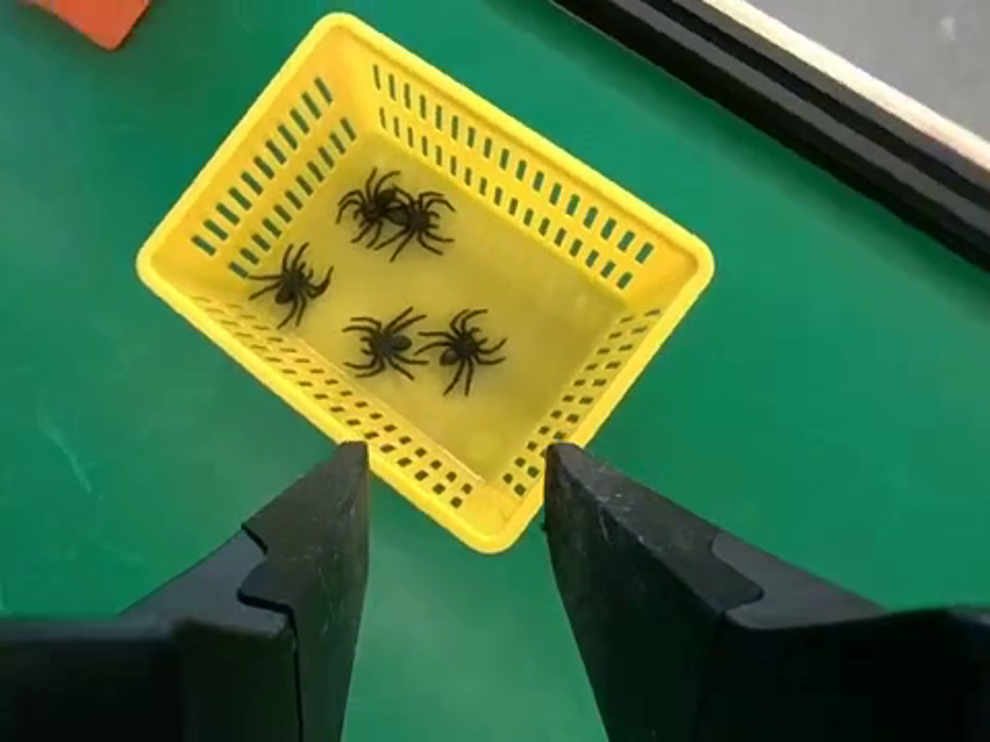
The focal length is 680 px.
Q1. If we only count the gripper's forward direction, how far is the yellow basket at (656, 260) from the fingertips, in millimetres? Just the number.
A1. 119

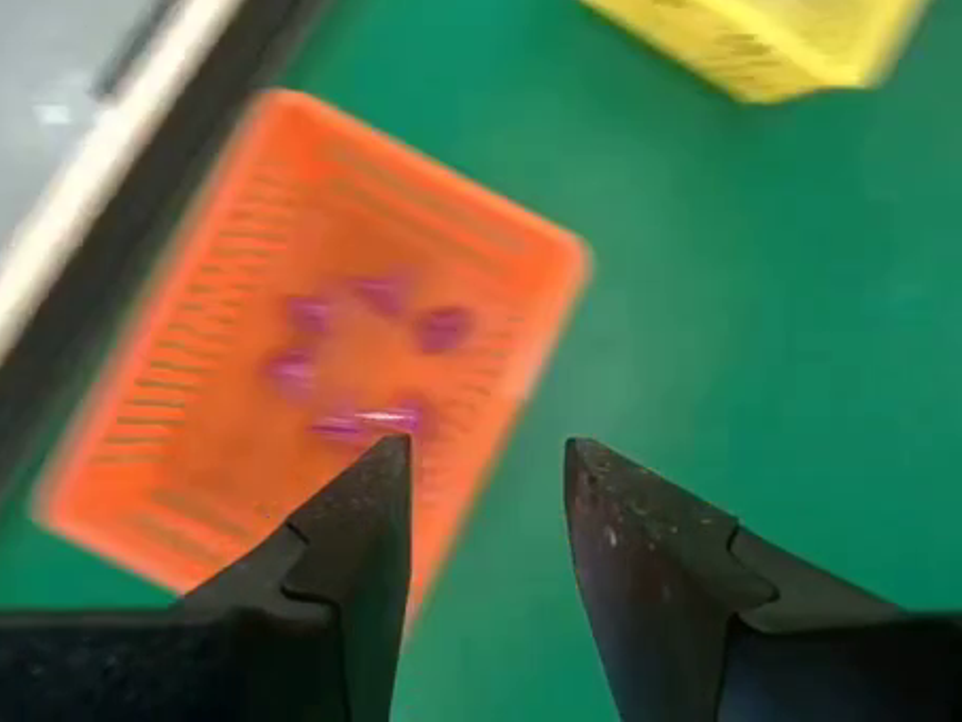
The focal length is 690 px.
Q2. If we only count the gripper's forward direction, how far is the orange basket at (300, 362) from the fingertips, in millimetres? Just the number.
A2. 147

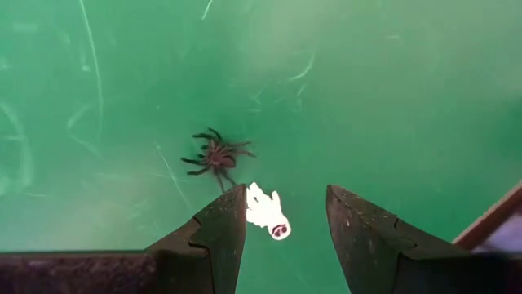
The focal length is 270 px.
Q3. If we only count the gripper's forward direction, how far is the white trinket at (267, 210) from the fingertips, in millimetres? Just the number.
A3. 28

